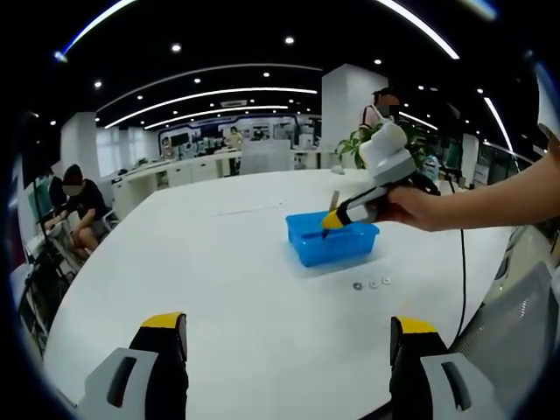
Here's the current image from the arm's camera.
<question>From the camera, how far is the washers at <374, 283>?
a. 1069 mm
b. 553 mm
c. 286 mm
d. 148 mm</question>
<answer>c. 286 mm</answer>
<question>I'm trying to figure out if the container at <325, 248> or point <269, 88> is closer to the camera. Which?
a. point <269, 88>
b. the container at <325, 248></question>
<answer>b. the container at <325, 248></answer>
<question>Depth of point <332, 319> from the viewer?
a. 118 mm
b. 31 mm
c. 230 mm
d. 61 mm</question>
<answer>c. 230 mm</answer>
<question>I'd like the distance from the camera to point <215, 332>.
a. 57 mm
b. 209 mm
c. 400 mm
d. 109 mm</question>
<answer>b. 209 mm</answer>
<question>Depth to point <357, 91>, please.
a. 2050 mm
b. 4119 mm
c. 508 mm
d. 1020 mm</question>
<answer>a. 2050 mm</answer>
